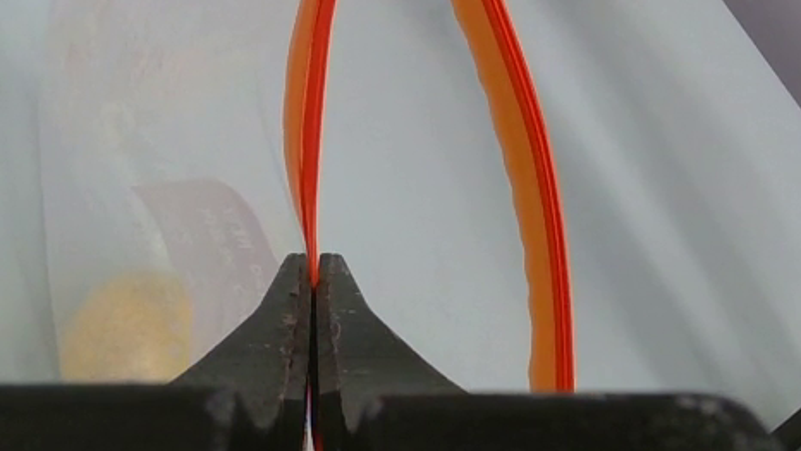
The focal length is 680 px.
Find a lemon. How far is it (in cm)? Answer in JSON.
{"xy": [124, 324], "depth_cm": 37.5}
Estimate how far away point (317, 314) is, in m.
0.11
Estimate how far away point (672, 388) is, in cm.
46.4
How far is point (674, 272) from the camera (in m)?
0.51
